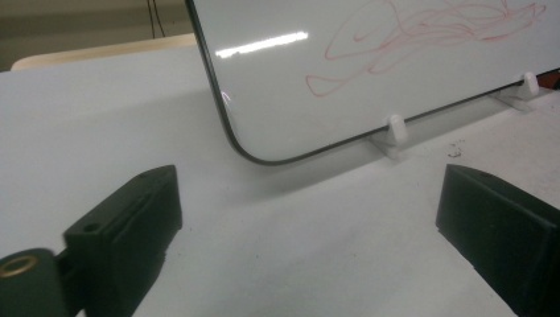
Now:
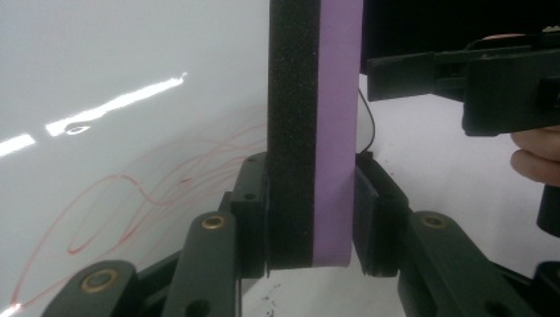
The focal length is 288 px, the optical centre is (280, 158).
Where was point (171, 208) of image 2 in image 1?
[411, 40]
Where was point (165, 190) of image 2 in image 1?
[411, 25]
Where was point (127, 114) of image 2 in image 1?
out of view
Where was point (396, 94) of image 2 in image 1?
out of view
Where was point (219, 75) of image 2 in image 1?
out of view
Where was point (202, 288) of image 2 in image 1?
on the gripper
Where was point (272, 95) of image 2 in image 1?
out of view
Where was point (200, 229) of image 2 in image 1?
on the gripper
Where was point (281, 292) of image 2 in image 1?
[466, 145]
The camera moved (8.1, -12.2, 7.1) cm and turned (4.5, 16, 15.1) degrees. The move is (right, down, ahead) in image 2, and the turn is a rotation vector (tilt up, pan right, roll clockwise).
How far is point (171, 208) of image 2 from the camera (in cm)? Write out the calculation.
Same point in image 1: (411, 40)
Lens distortion: small
With the camera's turn undone = (411, 40) rotated by (-4.5, -16, -15.1) degrees = (293, 55)
Disparity in y = 55 - 208 = -153 px
Pixels from centre = 55 - 158 = -103 px
Depth = (focal length · move down - pixels from centre · move ahead) / disparity = (288 · (-12.2) - (-103) · 7.1) / (-153) = (-3513.6 - (-731.3)) / (-153) = -2782.3 / (-153) = 18.2 cm
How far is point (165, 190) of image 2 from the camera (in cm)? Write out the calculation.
Same point in image 1: (411, 25)
Lens distortion: small
With the camera's turn undone = (411, 25) rotated by (-4.5, -16, -15.1) degrees = (289, 42)
Disparity in y = 42 - 190 = -148 px
Pixels from centre = 42 - 158 = -116 px
Depth = (focal length · move down - pixels from centre · move ahead) / disparity = (288 · (-12.2) - (-116) · 7.1) / (-148) = (-3513.6 - (-823.6)) / (-148) = -2690 / (-148) = 18.2 cm
